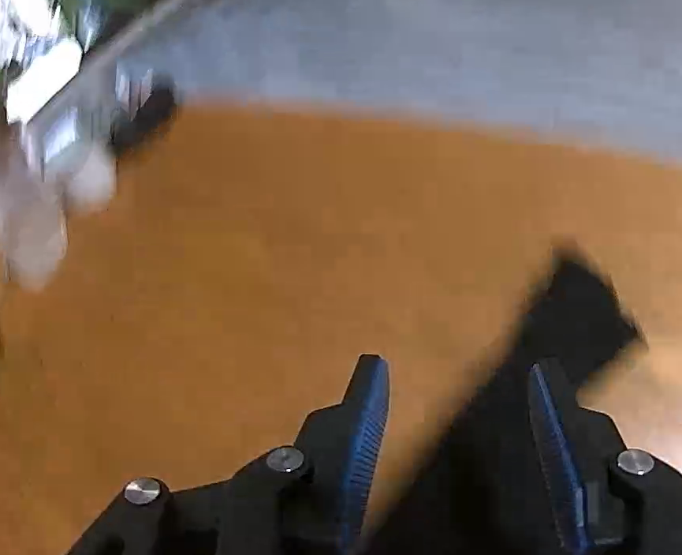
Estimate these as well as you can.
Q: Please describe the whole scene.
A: A black gripper with blue pads on its two fingers is held open above an orange-brown surface. A long dark shape, possibly a shadow, stretches across the surface, and blurry pale objects are at the upper left. A grey area runs along the top of the view.
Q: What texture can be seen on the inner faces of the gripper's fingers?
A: Fine ridges
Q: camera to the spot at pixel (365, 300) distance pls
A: 28.2 cm
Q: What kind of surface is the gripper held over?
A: A smooth orange-brown surface, like a wooden tabletop
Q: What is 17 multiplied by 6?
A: 17 multiplied by 6 is 102.
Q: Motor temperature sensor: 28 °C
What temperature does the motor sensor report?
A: The motor sensor reports 28 °C.
